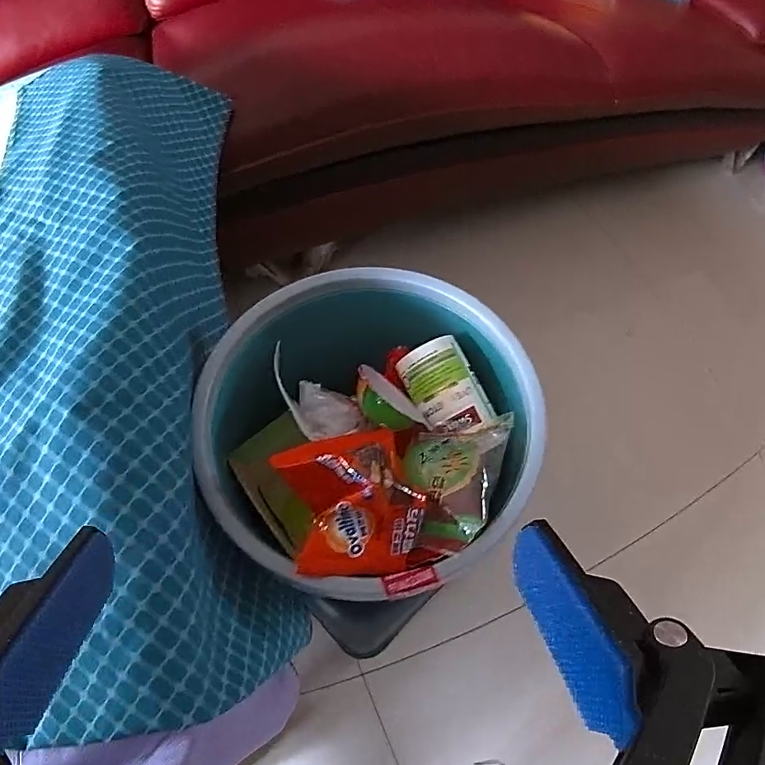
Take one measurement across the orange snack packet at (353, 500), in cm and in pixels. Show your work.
Actual size ≈ 8.2 cm
Edges: (337, 437), (372, 574)
Size in the image = √((372 − 337)² + (574 − 437)²) = 141 px
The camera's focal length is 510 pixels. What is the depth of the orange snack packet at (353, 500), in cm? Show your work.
Distance from the camera = focal length × actual size / size in the image = 510 × 8.2 / 141 = 29.7 cm
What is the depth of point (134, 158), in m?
0.37
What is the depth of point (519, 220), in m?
0.94
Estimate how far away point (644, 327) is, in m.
0.80
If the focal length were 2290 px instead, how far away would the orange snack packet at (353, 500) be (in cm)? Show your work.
Distance from the camera = focal length × actual size / size in the image = 2290 × 8.2 / 141 = 133.2 cm
